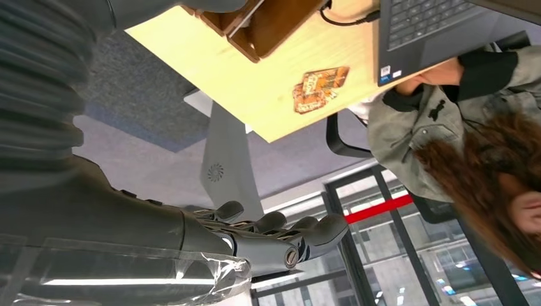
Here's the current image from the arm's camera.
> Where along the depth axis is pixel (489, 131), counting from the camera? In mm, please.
730mm from the camera.
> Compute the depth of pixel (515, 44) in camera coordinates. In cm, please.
Estimated at 61.1cm.
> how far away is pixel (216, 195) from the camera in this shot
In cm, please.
Roughly 121.9cm.
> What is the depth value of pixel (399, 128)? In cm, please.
Somewhere near 81.2cm.
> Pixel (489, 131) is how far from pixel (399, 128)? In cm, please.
Estimated: 22.3cm.
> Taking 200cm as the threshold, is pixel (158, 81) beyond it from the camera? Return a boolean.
false
